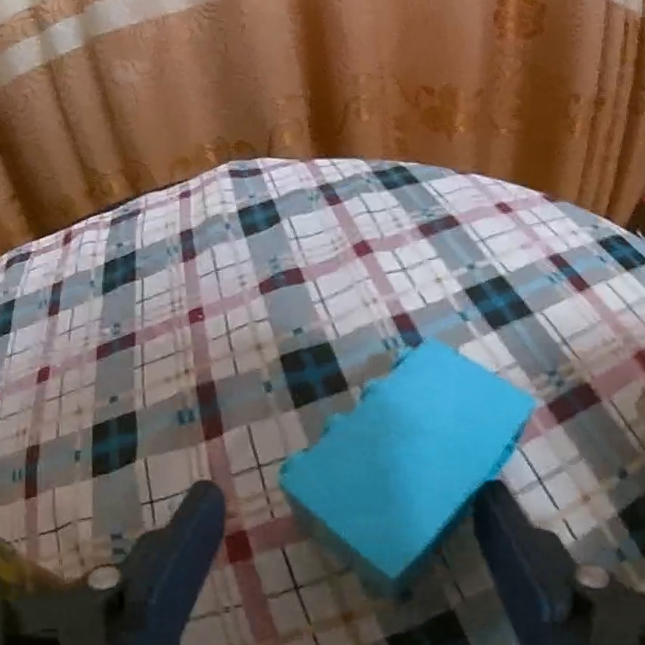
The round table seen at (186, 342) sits 17.8 cm from the camera.
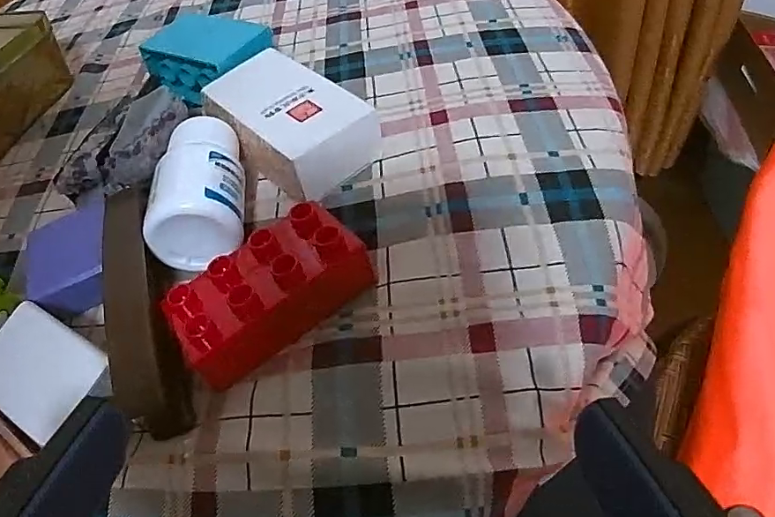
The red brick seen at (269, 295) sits 15.9 cm from the camera.
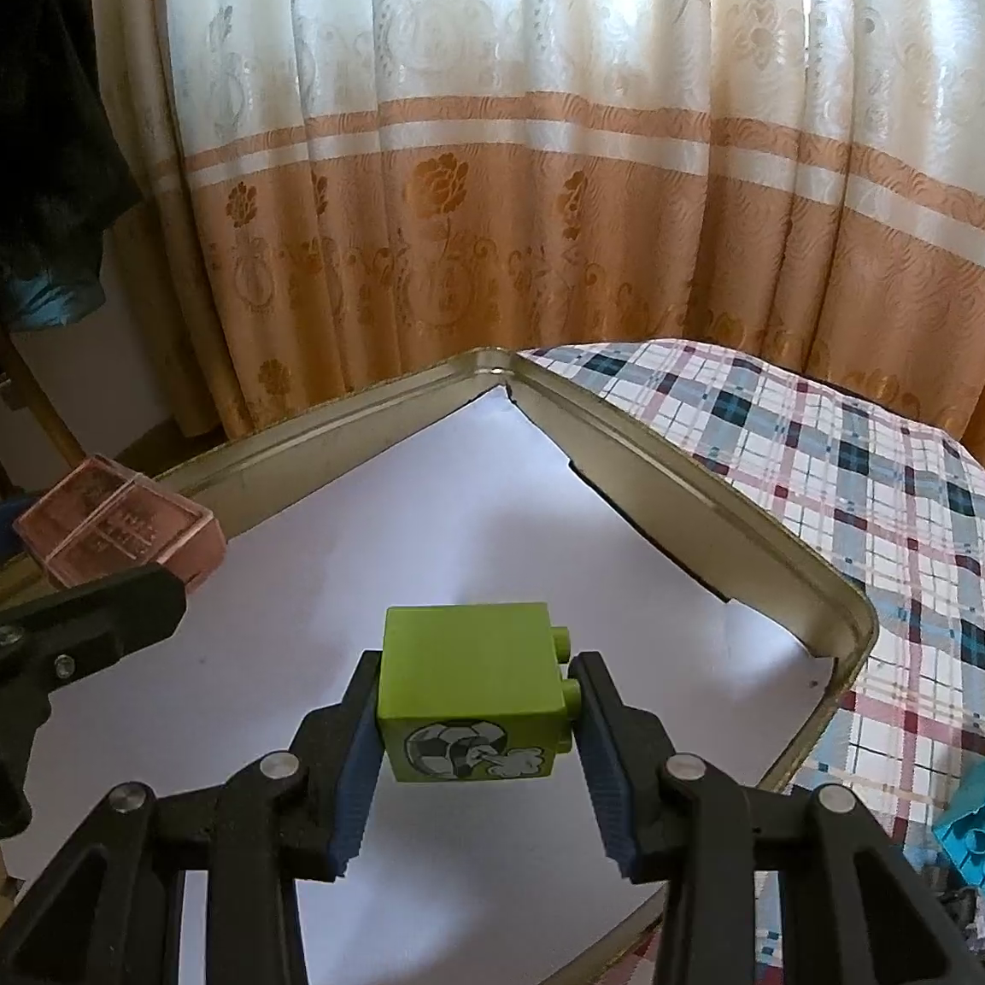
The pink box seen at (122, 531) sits 11.5 cm from the camera.
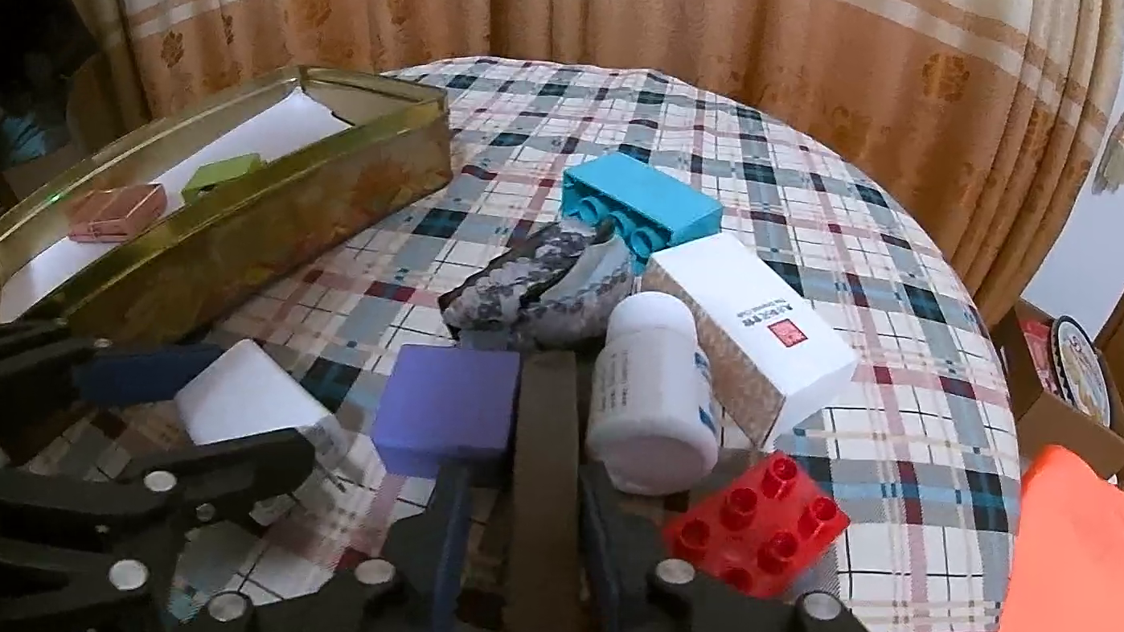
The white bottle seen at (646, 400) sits 11.8 cm from the camera.
